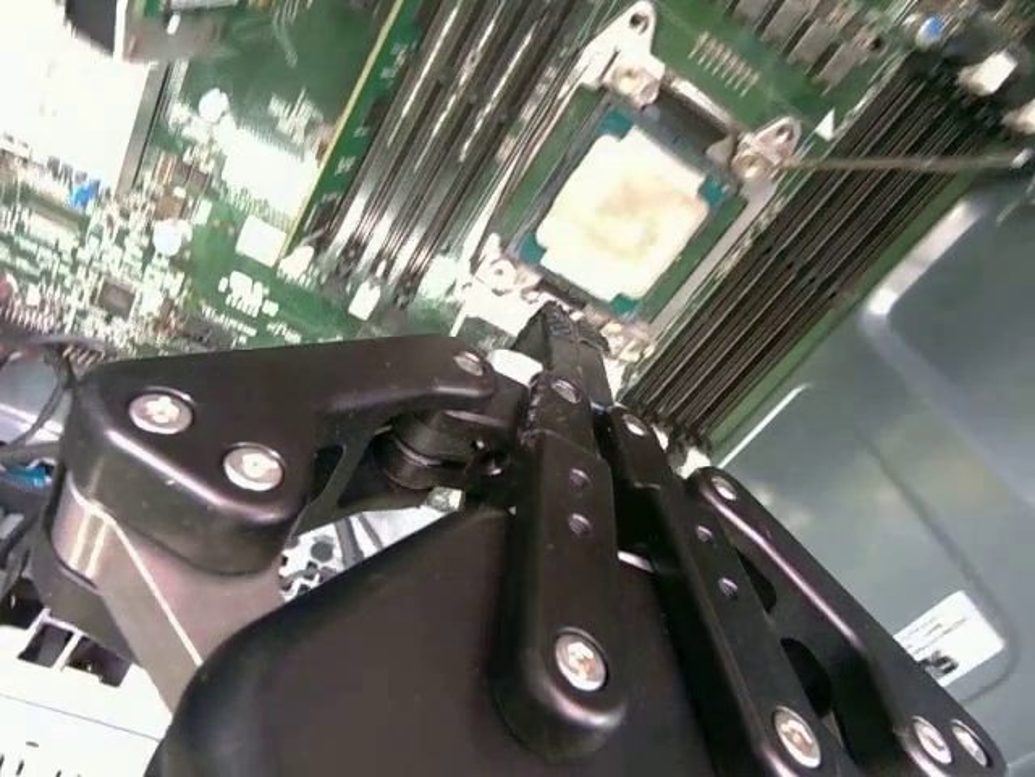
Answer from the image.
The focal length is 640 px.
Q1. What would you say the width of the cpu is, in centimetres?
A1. 4.3 cm.

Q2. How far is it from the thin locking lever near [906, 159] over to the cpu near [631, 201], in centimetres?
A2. 8.6 cm.

